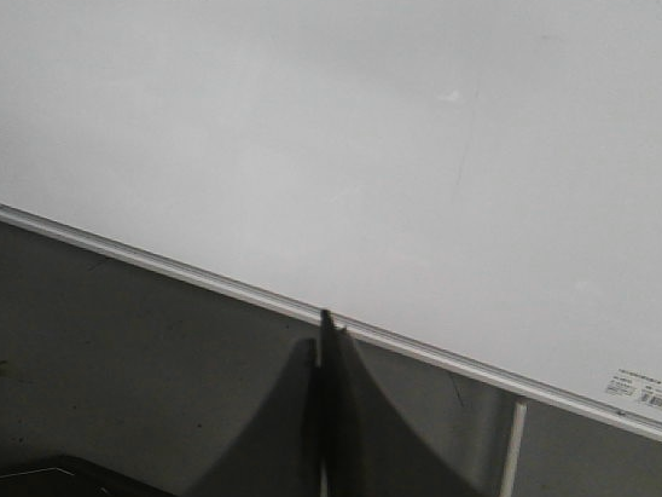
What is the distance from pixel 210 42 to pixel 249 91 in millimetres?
39

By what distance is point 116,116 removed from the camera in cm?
42.7

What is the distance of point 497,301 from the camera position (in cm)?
44.1

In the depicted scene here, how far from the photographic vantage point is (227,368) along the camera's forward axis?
45.62 inches

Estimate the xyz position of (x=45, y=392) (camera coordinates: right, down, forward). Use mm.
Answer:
(-536, 269, 1124)

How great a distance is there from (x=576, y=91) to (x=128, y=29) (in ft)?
0.93

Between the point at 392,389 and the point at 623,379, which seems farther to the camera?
the point at 392,389

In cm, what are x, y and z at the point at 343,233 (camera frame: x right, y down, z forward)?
(0.9, -1.1, 43.9)

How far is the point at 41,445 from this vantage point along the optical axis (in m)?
1.09

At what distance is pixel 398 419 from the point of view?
0.08 m

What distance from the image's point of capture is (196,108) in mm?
408

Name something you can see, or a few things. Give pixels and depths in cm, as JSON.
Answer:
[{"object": "small label", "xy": [646, 389], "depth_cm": 45.5}]

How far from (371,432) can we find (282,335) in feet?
3.68

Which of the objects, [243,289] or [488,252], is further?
[243,289]

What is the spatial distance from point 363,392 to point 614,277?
36.4 cm

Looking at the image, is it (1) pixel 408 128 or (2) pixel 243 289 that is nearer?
(1) pixel 408 128

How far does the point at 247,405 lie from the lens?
3.728 ft

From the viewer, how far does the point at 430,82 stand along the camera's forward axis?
358 millimetres
